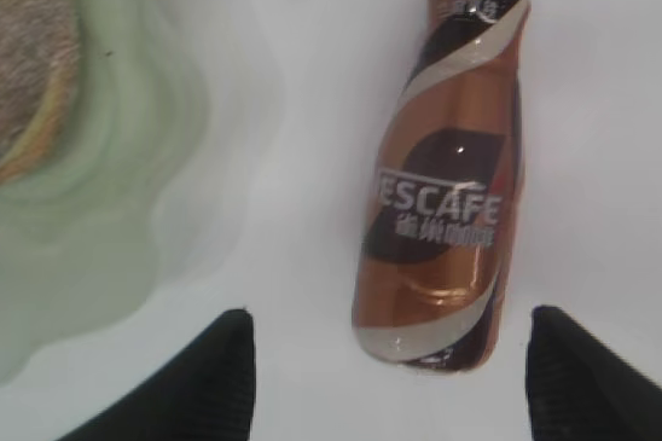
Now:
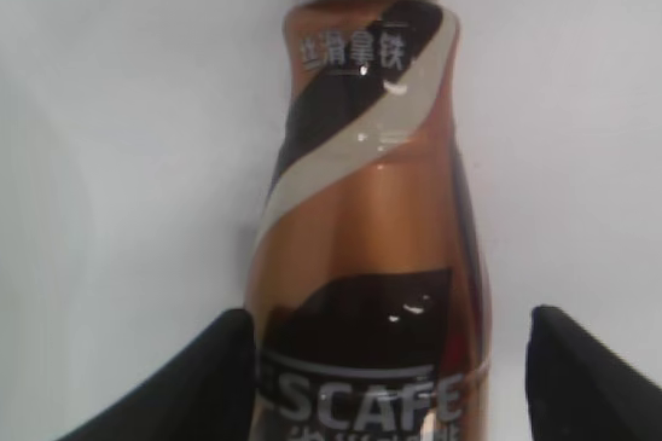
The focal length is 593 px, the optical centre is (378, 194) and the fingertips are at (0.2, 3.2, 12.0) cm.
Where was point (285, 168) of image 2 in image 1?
[416, 74]
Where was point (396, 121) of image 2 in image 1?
[486, 49]
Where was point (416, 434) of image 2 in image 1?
[469, 225]
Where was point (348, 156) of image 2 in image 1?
[455, 66]
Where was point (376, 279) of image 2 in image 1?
[461, 132]
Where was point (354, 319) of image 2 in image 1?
[445, 152]
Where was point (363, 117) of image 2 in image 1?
[467, 45]
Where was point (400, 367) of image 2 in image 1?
[466, 182]
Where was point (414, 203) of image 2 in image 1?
[488, 95]
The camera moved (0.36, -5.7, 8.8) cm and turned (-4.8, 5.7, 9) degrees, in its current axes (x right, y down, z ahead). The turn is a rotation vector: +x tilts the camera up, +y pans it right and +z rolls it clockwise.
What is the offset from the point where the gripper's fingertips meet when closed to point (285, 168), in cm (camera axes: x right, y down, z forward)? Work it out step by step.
Match in image 1: (416, 74)
Lens distortion: small
Corrected for the turn = (416, 74) rotated by (4.8, -5.7, -9) degrees = (334, 21)
Parallax in y = 21 - 168 = -147 px
Pixels from centre = 21 - 194 = -173 px
Depth = (focal length × move down - pixels from centre × move ahead) / parallax = (593 × (-5.7) - (-173) × 8.8) / (-147) = (-3380.1 - (-1522.4)) / (-147) = -1857.7 / (-147) = 12.6 cm
Right of the camera = (x - centre x) × depth / focal length = (285 - 378) × 12.6 / 593 = -2.0 cm
Down from the camera = (y - centre y) × depth / focal length = (168 - 194) × 12.6 / 593 = -0.6 cm
From the fingertips = (right, down, depth) - fingertips = (-2.0, -0.6, 12.6) - (0.2, 3.2, 12.0) = (-2.2, -3.8, 0.6) cm
If I closed now, would that point be between the fingertips? no
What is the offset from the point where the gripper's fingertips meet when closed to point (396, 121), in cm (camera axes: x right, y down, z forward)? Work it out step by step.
Match in image 1: (486, 49)
Lens distortion: small
Corrected for the turn = (486, 49) rotated by (4.8, -5.7, -9) degrees = (400, -14)
Parallax in y = -14 - 121 = -135 px
Pixels from centre = -14 - 194 = -208 px
Depth = (focal length × move down - pixels from centre × move ahead) / parallax = (593 × (-5.7) - (-208) × 8.8) / (-135) = (-3380.1 - (-1830.4)) / (-135) = -1549.7 / (-135) = 11.5 cm
Right of the camera = (x - centre x) × depth / focal length = (396 - 378) × 11.5 / 593 = 0.3 cm
Down from the camera = (y - centre y) × depth / focal length = (121 - 194) × 11.5 / 593 = -1.4 cm
From the fingertips = (right, down, depth) - fingertips = (0.3, -1.4, 11.5) - (0.2, 3.2, 12.0) = (0.1, -4.6, -0.5) cm
If I closed now, would that point be between the fingertips? no
